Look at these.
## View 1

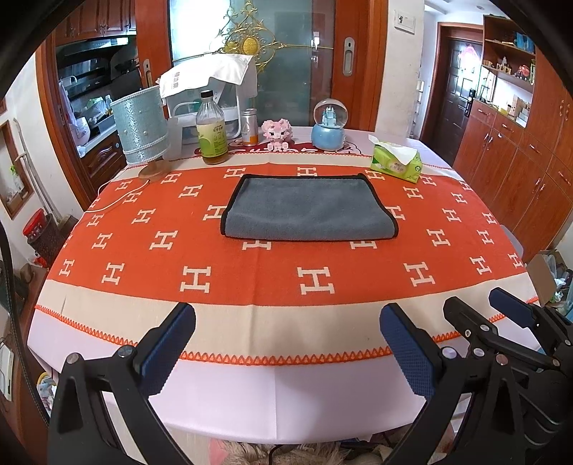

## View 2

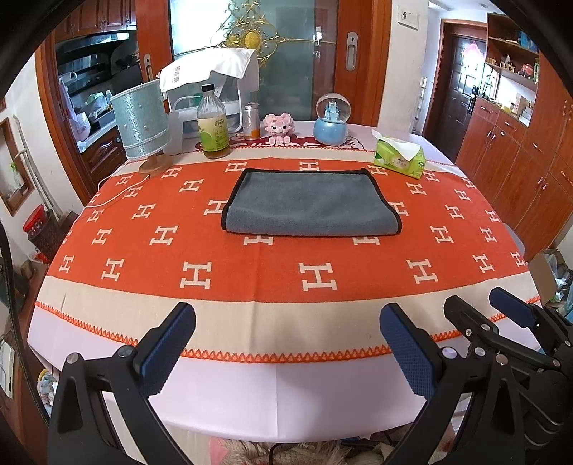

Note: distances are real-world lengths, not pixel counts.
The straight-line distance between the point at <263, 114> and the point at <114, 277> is 80 cm.
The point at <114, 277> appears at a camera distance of 29 cm.
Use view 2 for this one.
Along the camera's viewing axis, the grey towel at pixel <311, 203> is 39 cm out.
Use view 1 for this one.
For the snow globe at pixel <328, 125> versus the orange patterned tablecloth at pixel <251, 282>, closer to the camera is the orange patterned tablecloth.
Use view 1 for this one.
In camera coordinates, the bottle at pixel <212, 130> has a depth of 47 cm.
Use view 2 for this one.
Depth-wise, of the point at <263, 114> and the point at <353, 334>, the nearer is the point at <353, 334>.
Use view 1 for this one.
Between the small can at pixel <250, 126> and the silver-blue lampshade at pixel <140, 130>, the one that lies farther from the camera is the small can.
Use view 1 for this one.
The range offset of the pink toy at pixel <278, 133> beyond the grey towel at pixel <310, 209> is 18 cm.
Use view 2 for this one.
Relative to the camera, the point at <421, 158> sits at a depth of 44 cm.
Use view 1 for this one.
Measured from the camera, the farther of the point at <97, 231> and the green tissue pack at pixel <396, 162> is the green tissue pack at pixel <396, 162>.
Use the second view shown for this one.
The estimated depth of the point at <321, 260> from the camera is 32 cm.
